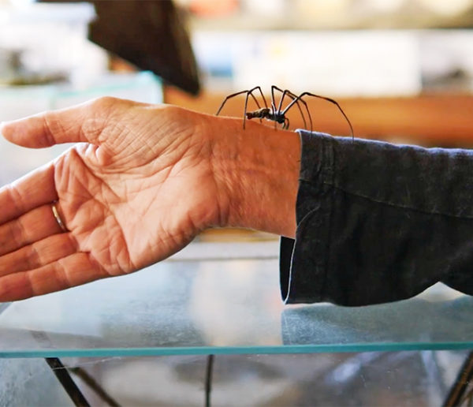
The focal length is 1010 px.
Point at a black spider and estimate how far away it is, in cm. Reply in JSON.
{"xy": [279, 110], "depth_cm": 59.6}
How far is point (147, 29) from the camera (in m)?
0.752
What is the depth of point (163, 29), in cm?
76.6
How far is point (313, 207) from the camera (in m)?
0.532
